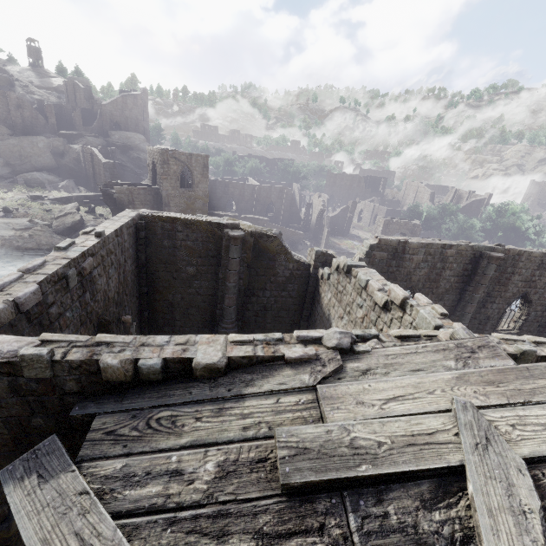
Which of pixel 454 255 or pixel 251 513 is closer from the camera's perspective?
pixel 251 513

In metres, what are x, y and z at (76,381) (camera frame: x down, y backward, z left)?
(1.74, -4.44, 3.14)

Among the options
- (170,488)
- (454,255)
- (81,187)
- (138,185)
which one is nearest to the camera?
(170,488)

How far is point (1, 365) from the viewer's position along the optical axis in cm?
412

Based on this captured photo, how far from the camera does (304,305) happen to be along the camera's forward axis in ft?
51.1

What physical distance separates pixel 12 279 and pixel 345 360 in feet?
23.9

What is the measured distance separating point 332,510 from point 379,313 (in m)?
6.44

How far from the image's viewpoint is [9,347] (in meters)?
4.21

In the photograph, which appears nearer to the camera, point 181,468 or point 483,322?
point 181,468

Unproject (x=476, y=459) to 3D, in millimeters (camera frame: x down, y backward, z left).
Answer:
(2300, -3408, -2505)

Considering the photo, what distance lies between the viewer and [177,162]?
33.4 metres

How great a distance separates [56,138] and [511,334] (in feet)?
239

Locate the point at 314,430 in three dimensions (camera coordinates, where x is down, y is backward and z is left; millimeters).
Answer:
(2135, -3764, -560)

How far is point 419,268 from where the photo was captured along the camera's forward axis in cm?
1592

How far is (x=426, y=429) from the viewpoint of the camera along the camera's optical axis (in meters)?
3.77

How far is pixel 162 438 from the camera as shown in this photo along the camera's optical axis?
3.98m

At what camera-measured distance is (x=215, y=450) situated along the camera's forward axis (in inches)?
150

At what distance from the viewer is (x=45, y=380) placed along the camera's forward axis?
14.2ft

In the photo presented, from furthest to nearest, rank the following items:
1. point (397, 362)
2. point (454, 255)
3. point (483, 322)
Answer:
point (483, 322), point (454, 255), point (397, 362)

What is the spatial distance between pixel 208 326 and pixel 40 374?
11.4 m

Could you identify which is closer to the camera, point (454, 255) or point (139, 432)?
point (139, 432)

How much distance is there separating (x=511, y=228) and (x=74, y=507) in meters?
75.4

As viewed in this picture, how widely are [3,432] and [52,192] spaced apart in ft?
170
